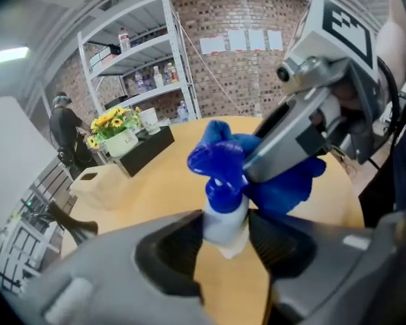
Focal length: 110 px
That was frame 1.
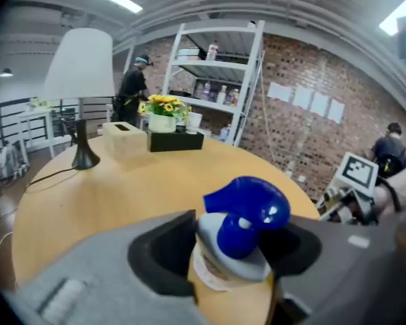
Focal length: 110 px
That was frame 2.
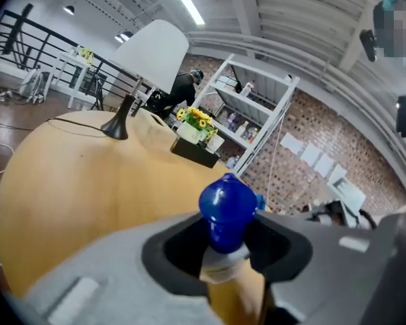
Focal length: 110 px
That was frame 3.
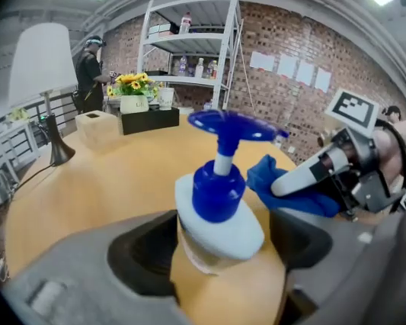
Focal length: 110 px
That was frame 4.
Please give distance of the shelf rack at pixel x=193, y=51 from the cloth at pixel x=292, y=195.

181 cm or so.

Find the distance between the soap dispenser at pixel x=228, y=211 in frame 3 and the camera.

7 cm, roughly.

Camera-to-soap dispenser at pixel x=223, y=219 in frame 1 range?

9 cm or so.

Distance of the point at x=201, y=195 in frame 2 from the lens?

Roughly 29 cm from the viewpoint.

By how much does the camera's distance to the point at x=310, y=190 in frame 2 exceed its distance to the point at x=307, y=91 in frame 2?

by 36 cm

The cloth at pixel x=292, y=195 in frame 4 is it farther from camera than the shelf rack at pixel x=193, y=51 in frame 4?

nope

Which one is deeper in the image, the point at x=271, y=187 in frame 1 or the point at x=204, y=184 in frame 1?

The farther one is the point at x=204, y=184 in frame 1.

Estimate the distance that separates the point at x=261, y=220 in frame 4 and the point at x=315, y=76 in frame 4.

roughly 183 cm

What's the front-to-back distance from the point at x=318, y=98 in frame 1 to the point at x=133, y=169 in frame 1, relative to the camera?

Estimated 33 cm.

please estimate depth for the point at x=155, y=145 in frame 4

I'd estimate 37 cm.

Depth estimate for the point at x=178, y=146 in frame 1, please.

48 cm.

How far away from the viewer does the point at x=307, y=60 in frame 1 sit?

It's roughly 6 cm from the lens.

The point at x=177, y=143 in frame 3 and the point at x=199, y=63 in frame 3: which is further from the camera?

The point at x=199, y=63 in frame 3 is the farther one.

